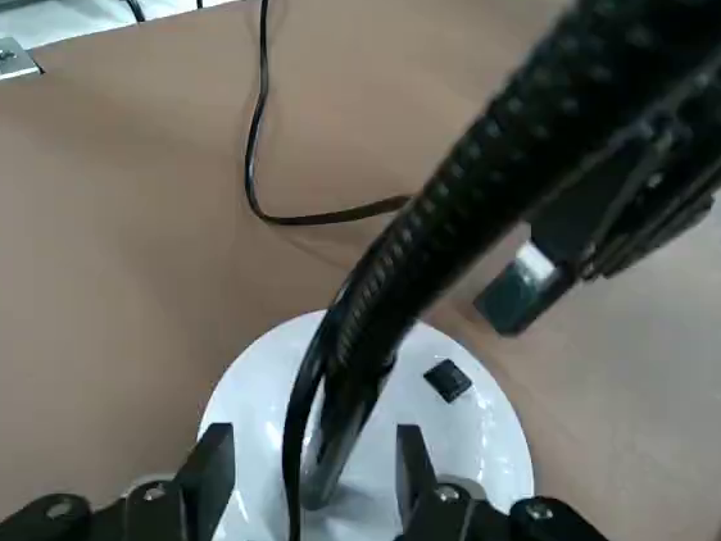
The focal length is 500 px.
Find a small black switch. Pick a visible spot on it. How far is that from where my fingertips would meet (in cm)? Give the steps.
Where the fingertips would meet: at (317, 446), depth ≈ 15.6 cm
Small black switch: at (449, 382), depth ≈ 21.9 cm
Forward = object depth − fingertip depth = 21.9 − 15.6 = 6.3 cm
Right of the fingertips ≈ 5.5 cm
Down from the fingertips ≈ -0.8 cm
Straight-line distance = √(forward² + right² + down²) = √(6.3² + 5.5² + (-0.8)²) = 8.4 cm
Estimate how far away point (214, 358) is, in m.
0.228
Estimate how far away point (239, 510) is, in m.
0.185
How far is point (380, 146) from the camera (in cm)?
33.5
